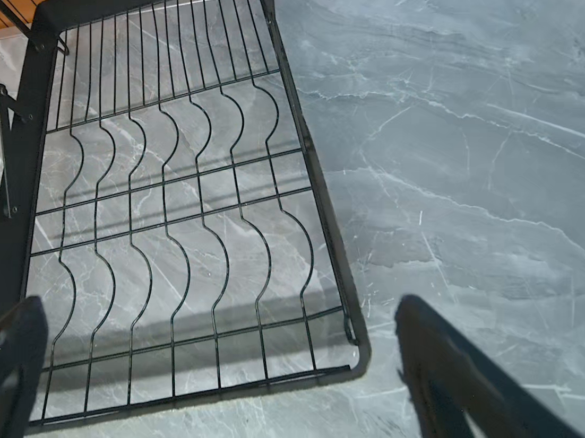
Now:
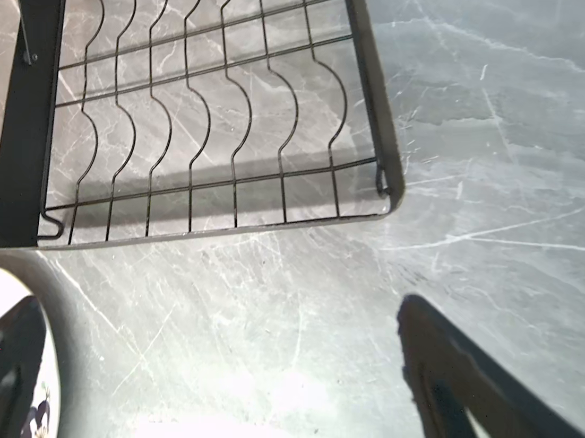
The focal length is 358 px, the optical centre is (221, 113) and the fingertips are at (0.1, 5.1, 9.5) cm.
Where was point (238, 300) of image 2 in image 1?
out of view
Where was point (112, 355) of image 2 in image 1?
out of view
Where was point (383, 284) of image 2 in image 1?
[361, 436]
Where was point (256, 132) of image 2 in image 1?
[232, 277]
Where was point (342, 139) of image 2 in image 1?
[311, 284]
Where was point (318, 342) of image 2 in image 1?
out of view
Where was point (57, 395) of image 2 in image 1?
out of view
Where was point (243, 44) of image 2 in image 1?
[216, 188]
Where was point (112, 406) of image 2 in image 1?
out of view
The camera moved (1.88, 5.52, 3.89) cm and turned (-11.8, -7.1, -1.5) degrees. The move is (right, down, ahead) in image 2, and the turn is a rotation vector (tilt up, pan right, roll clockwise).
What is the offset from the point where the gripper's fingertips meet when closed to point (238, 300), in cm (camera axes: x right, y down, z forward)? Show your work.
Same point in image 1: out of view, so can't triangulate
Depth by eye ≈ 26.6 cm
Right of the camera ≈ 1.3 cm
Down from the camera ≈ 13.0 cm
Offset = (right, down, depth) − fingertips = (1.3, 13.0, 26.6) − (0.1, 5.1, 9.5) = (1.2, 7.9, 17.1) cm
Between the fingers? no
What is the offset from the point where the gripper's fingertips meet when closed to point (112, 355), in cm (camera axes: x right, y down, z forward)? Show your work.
Same point in image 1: out of view, so can't triangulate
Depth by eye ≈ 28.4 cm
Right of the camera ≈ -8.6 cm
Down from the camera ≈ 18.0 cm
Offset = (right, down, depth) − fingertips = (-8.6, 18.0, 28.4) − (0.1, 5.1, 9.5) = (-8.7, 12.9, 18.9) cm
Between the fingers? no
